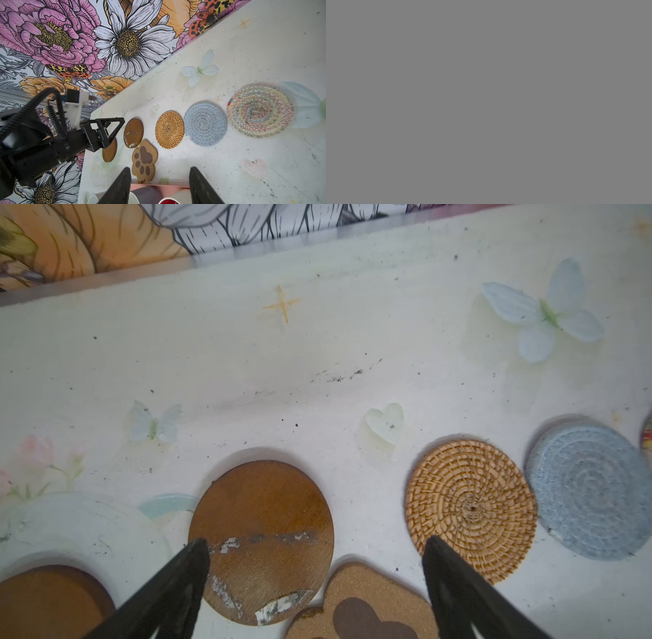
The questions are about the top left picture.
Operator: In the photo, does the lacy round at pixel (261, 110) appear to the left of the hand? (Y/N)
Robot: N
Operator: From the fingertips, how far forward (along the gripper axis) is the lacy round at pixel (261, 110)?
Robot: 136 mm
